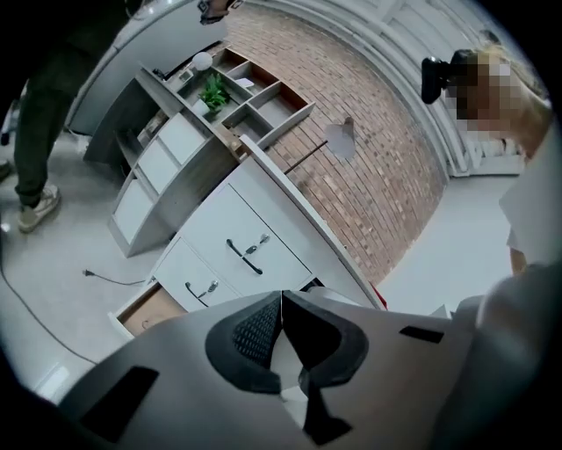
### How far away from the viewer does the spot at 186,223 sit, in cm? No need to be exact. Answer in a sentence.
The z-distance from the camera to the spot at 186,223 is 29 centimeters.

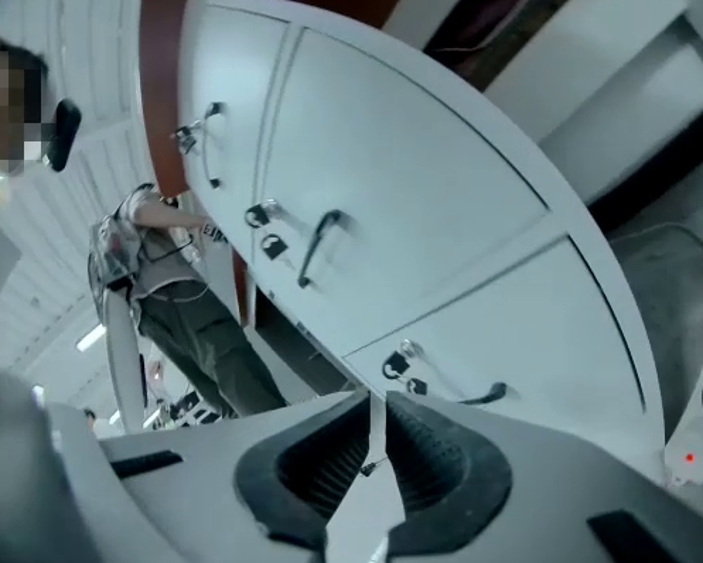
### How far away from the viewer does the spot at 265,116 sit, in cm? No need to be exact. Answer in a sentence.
The z-distance from the camera to the spot at 265,116 is 14 centimeters.

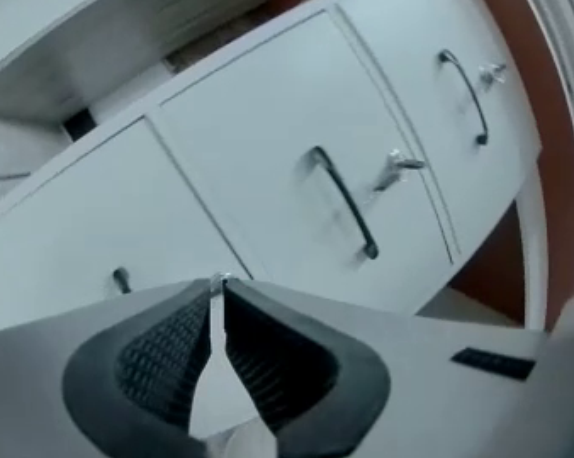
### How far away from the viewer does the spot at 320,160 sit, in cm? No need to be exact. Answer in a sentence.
The z-distance from the camera to the spot at 320,160 is 20 centimeters.

